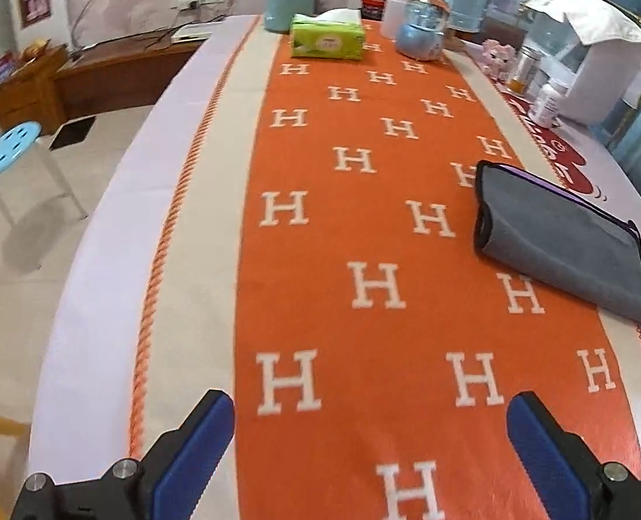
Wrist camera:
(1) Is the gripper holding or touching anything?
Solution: No, its jaws are open and nothing is between them.
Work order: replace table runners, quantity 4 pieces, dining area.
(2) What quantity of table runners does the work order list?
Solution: 4 pieces
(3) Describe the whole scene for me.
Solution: A long table with a patterned cloth on it stretches away from an open gripper. A soft grey item lies on the right, and tissues, containers and a small pink figure are gathered towards the far end. A stool with a light blue seat and some wooden furniture stand to the left.
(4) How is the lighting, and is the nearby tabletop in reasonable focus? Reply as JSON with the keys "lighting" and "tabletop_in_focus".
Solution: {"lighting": "bright", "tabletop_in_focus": true}
(5) What is the direct line distance between the table seen at (95, 276) and the green tissue pack seen at (327, 38)? Roughly is fine.
Solution: 55 cm
